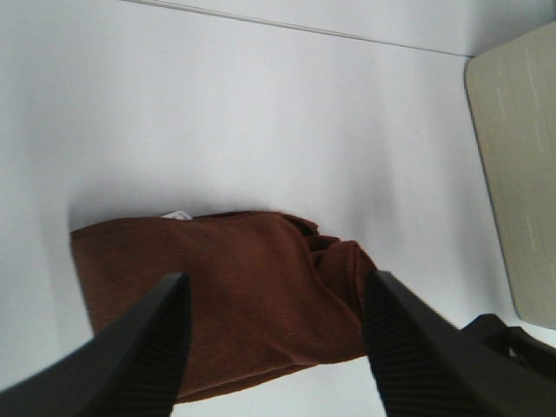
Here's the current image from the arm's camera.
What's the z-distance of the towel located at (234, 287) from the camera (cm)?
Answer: 27.0
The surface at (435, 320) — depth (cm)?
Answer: 9.1
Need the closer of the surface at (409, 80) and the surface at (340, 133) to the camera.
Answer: surface at (340, 133)
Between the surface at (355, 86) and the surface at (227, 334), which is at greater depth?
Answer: surface at (355, 86)
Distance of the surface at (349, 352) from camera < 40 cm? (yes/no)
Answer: Yes
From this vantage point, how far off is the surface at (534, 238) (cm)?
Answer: 46.3
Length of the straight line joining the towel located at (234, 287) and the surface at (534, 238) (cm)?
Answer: 35.9
